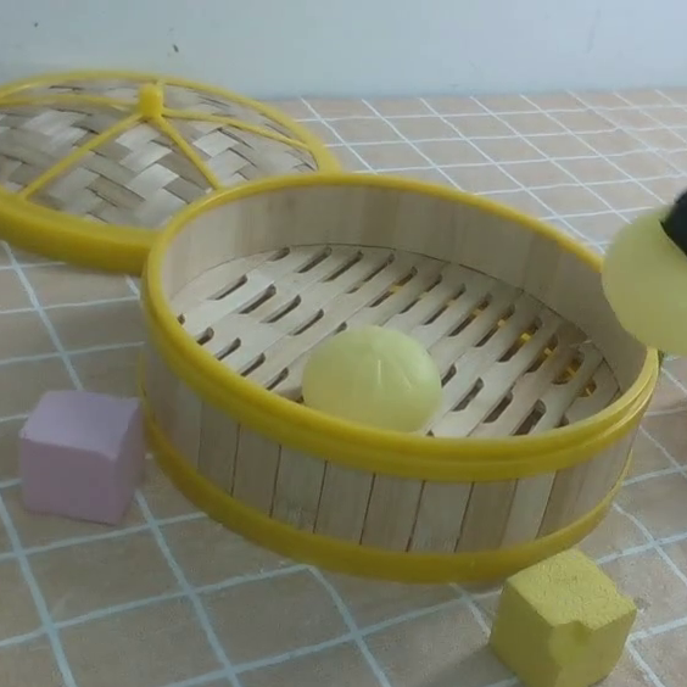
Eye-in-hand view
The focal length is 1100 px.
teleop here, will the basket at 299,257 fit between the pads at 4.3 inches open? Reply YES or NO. NO.
